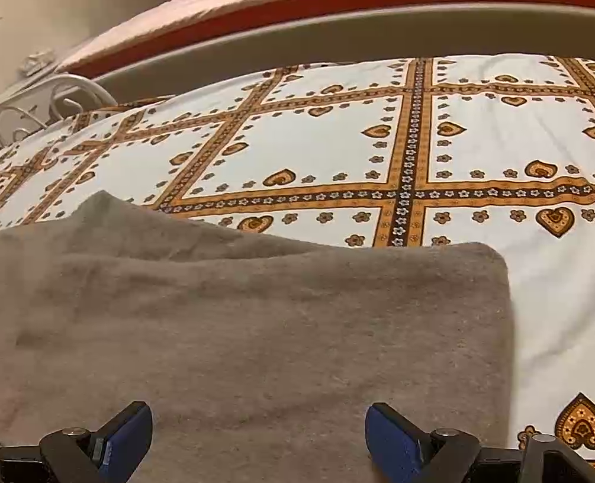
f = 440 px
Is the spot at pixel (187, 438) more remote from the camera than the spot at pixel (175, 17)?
No
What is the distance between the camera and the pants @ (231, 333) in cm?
21.9
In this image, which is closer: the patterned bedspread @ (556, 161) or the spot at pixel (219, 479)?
spot at pixel (219, 479)
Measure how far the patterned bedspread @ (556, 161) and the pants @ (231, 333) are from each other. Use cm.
26.4
